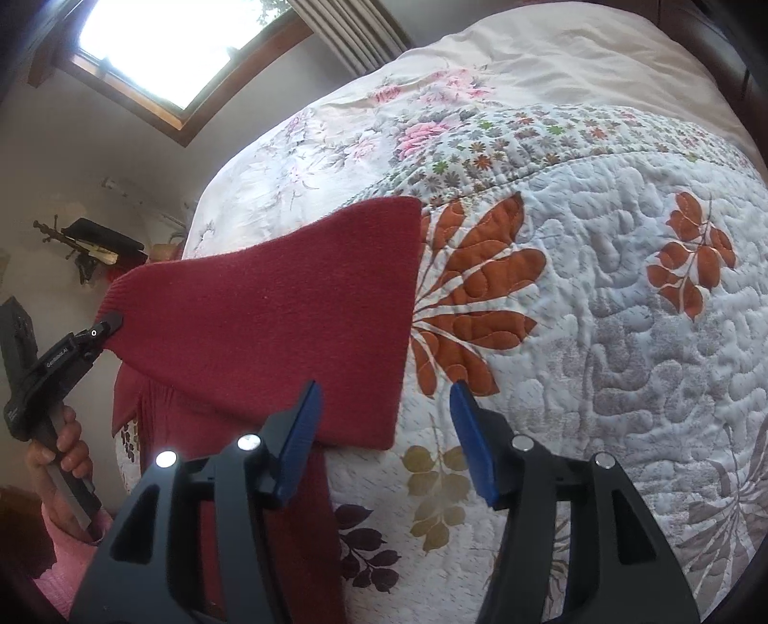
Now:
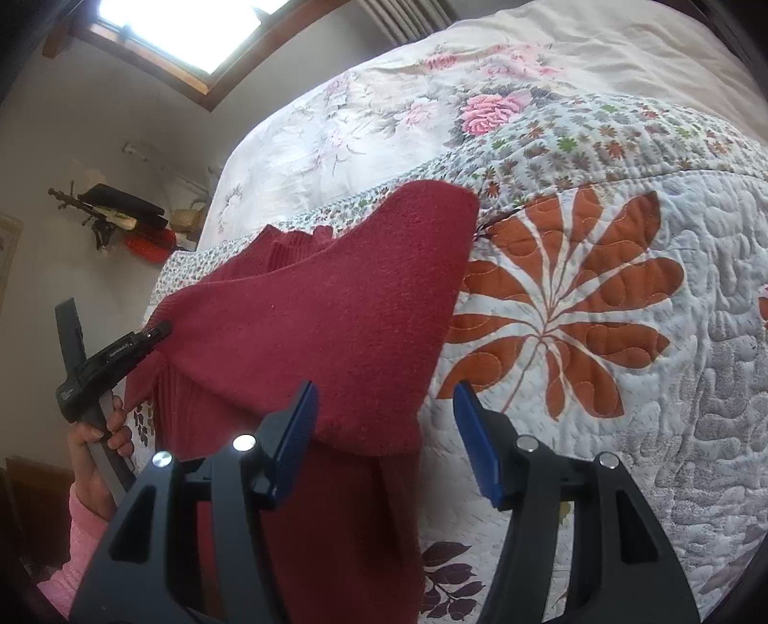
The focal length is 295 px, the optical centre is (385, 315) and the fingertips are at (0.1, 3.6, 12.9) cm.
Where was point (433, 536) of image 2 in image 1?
[338, 499]
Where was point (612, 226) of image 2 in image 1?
[474, 230]
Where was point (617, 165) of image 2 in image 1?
[485, 176]
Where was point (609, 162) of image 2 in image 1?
[477, 175]
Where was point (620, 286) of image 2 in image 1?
[482, 280]
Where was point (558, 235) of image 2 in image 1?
[423, 246]
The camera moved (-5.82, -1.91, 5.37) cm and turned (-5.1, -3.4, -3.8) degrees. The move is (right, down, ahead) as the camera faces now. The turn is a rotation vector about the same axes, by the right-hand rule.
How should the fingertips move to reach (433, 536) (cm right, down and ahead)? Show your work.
In image 1: (338, 499)
Lens distortion: too large to triangulate
Depth ≈ 13.6 cm
Right of the camera ≈ 2.8 cm
Down from the camera ≈ 12.9 cm
From the fingertips = (right, down, depth) - fingertips = (2.8, 12.9, 13.6) - (0.1, 3.6, 12.9) = (2.7, 9.3, 0.7) cm
If I closed now, would that point be between the fingertips? no
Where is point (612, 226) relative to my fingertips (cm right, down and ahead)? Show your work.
In image 1: (474, 230)
Lens distortion: too large to triangulate
Depth ≈ 13.3 cm
Right of the camera ≈ 13.7 cm
Down from the camera ≈ -5.4 cm
From the fingertips = (right, down, depth) - fingertips = (13.7, -5.4, 13.3) - (0.1, 3.6, 12.9) = (13.6, -9.0, 0.4) cm
If I closed now, would that point be between the fingertips? no
